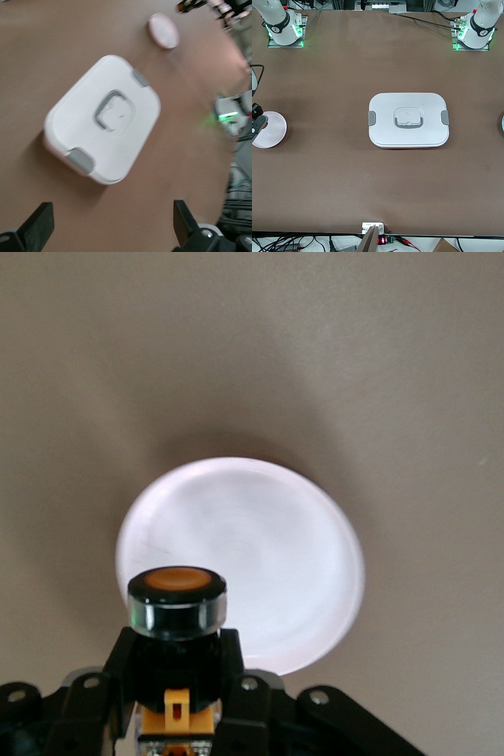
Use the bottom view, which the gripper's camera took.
The breadth of the orange switch @ (176,615) is about 34 mm.
From where the picture was taken, the orange switch @ (176,615) is about 132 mm away.
